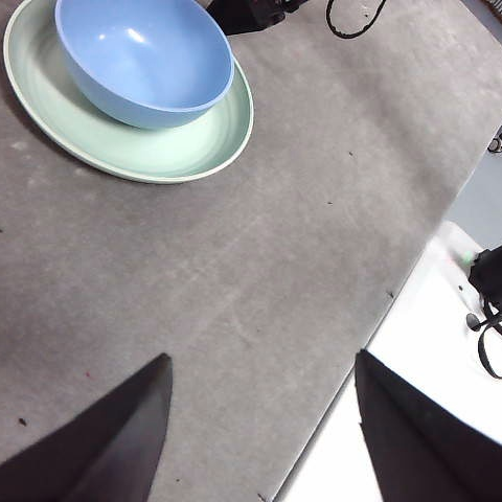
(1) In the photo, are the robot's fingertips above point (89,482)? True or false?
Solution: true
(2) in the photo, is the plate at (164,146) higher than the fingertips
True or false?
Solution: true
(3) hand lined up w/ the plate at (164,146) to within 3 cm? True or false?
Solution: false
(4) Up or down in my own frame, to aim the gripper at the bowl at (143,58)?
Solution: up
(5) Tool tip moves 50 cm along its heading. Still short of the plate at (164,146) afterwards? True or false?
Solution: false
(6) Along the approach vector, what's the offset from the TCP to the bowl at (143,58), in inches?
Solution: 13.7 in
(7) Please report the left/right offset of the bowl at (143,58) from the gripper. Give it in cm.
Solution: left: 10.8 cm
